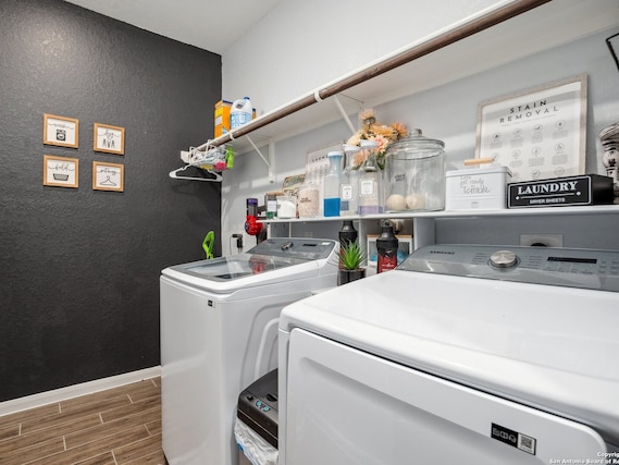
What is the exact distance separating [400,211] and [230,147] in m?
1.69

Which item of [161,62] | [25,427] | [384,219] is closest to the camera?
[384,219]

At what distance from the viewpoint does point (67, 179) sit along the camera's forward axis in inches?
83.6

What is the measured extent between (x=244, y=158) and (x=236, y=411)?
79.9 inches

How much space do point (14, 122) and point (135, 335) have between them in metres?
1.73

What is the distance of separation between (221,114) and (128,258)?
1349 mm

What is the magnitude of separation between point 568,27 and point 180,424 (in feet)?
6.86

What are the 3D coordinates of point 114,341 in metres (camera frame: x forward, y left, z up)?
(2.30, 1.51, -0.84)

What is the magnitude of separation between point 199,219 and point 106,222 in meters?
0.73

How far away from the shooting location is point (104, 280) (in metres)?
2.25

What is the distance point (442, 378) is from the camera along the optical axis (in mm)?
498

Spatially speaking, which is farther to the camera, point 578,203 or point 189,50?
point 189,50

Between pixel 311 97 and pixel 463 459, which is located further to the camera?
pixel 311 97

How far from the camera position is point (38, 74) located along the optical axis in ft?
6.63

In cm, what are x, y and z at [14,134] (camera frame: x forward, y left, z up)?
(195, 198, 66)

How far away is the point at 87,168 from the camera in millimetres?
2200

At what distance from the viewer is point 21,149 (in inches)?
77.7

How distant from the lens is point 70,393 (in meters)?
2.11

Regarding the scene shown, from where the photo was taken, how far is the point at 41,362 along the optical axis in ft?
6.62

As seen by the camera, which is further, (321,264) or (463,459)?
(321,264)

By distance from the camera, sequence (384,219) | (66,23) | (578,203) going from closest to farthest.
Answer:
1. (578,203)
2. (384,219)
3. (66,23)

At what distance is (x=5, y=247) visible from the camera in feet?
6.31

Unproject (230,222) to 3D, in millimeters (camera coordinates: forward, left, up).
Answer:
(2759, 732, 90)
